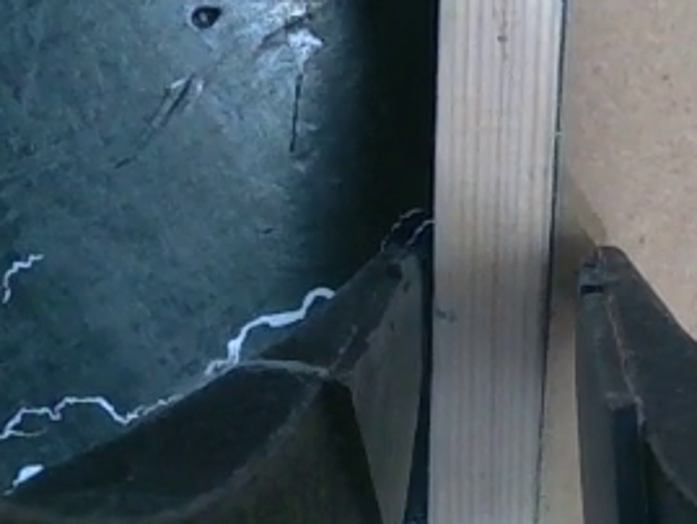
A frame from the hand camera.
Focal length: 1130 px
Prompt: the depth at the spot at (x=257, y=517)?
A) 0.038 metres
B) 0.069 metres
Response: B)

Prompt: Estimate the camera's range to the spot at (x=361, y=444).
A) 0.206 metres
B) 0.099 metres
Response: B)

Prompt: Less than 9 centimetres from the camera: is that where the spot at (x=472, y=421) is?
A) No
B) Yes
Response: A)

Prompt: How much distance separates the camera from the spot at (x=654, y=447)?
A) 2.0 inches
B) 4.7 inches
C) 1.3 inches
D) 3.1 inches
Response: D)

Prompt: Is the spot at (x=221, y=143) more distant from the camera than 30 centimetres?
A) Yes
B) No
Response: B)

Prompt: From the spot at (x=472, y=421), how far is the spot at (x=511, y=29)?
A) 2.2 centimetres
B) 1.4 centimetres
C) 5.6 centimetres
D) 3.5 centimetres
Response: C)

